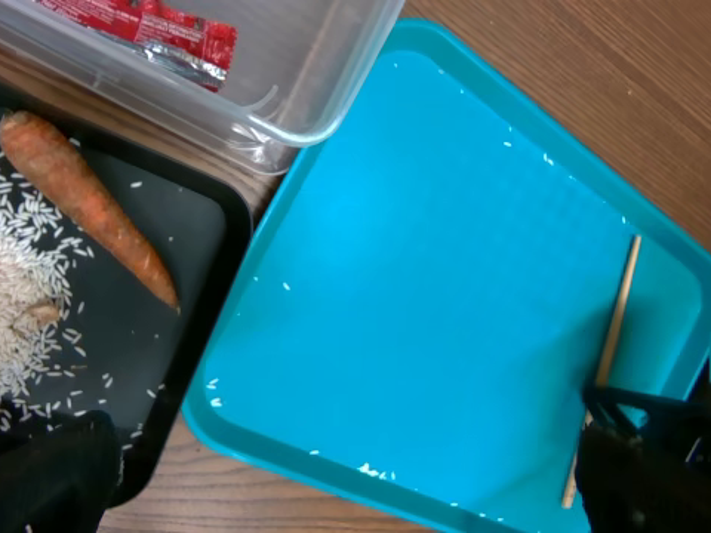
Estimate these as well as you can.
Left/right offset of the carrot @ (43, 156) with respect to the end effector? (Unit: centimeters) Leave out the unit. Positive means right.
-15.0
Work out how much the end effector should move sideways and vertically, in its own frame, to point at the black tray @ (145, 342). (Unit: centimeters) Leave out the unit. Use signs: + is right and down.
[-12.1, 9.2]
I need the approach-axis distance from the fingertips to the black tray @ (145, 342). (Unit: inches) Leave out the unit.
6.5
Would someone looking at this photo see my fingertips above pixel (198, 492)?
yes
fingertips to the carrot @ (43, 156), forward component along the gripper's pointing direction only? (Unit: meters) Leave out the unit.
0.162
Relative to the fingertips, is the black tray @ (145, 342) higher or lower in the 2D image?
higher
